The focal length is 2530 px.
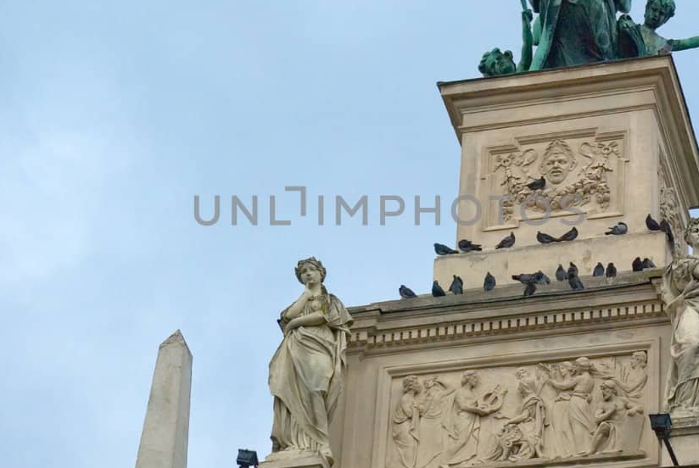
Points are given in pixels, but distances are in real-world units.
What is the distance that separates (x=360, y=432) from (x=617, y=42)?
5.71m

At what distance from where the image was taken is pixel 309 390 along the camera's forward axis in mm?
22946

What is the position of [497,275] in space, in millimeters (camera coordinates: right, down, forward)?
(1419, 402, 24207)

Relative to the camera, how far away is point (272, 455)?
2274cm

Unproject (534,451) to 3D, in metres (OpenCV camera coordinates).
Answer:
(1.64, 1.94, 22.52)

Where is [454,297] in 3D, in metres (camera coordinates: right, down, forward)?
(0.99, 0.60, 23.79)

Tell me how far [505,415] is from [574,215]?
106 inches

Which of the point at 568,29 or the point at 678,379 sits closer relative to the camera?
the point at 678,379

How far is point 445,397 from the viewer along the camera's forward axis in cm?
2319

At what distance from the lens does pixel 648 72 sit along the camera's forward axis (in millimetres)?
25334

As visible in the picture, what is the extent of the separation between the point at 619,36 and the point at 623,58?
329mm

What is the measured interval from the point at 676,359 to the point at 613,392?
884 millimetres

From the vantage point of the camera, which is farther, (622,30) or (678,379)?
(622,30)

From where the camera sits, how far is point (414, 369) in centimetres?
2345

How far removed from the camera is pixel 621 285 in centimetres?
2314

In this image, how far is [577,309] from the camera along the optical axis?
23.1 metres

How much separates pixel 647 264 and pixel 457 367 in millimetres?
2033

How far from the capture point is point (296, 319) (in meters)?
23.2

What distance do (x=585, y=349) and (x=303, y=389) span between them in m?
2.59

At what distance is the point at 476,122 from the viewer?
84.9ft
